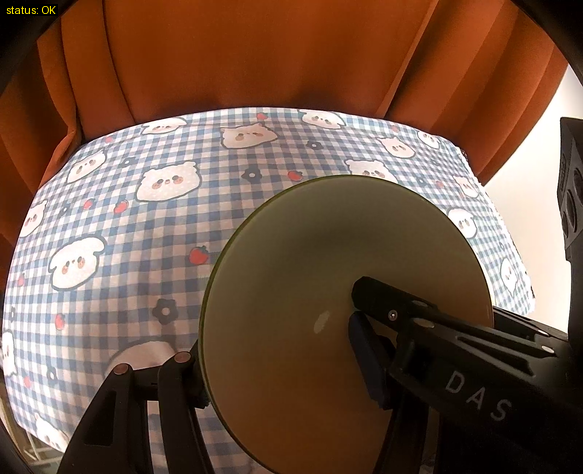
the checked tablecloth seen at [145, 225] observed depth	24.3cm
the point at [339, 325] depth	11.3cm
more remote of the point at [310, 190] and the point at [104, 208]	the point at [104, 208]
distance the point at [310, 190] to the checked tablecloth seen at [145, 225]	25.2cm
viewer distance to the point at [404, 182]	38.1cm
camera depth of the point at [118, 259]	21.5cm
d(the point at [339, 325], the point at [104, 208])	35.0cm
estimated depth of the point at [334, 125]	43.3cm
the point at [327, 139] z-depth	39.7cm
